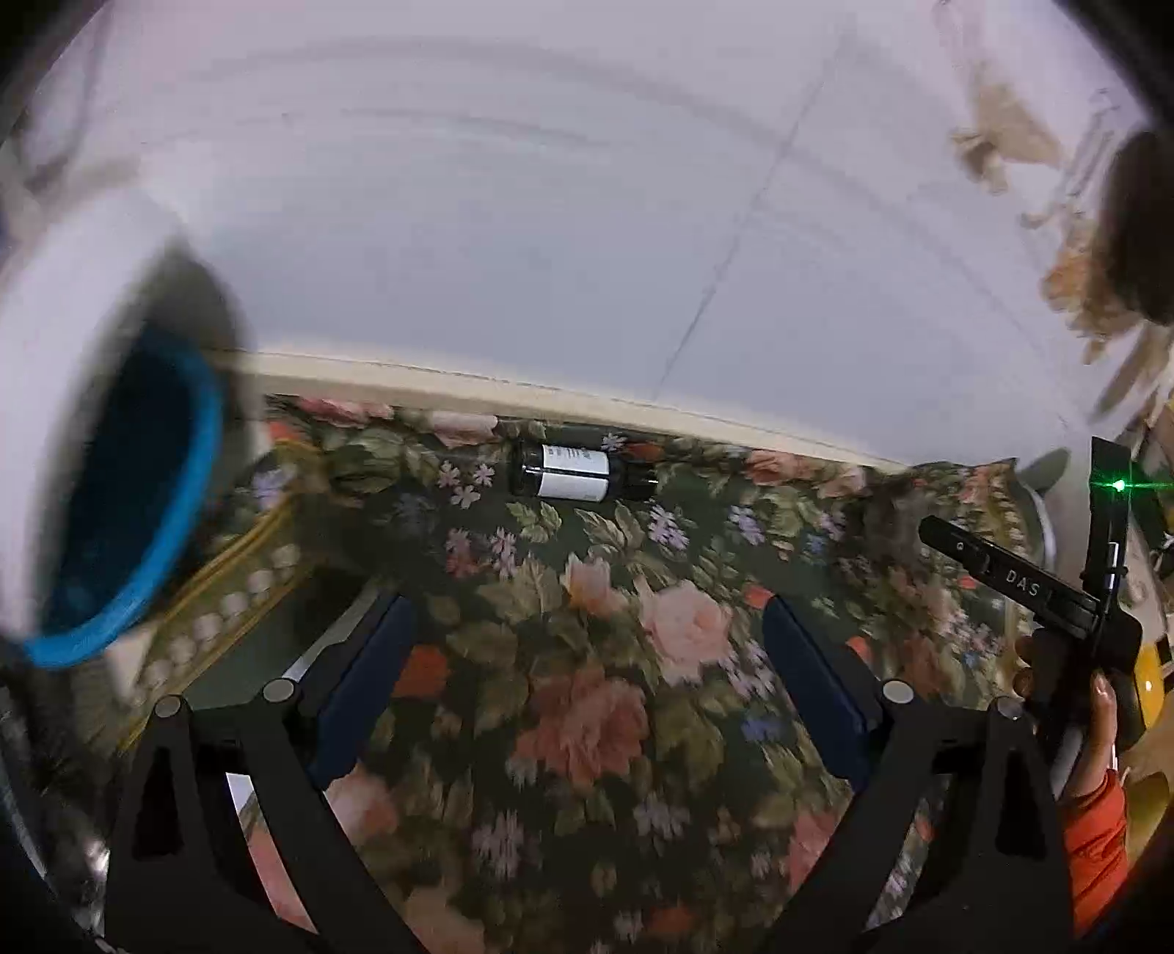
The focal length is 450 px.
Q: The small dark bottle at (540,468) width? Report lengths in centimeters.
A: I'd put it at 2.6 centimeters.
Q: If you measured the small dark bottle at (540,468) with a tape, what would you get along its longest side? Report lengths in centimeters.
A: 8.0 centimeters, roughly.
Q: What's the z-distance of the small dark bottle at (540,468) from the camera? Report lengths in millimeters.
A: Estimated at 228 millimeters.
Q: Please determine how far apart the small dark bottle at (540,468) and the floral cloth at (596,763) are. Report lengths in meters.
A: Around 0.145 meters, point to point.
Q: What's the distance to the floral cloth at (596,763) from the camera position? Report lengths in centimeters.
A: The depth is 16.9 centimeters.
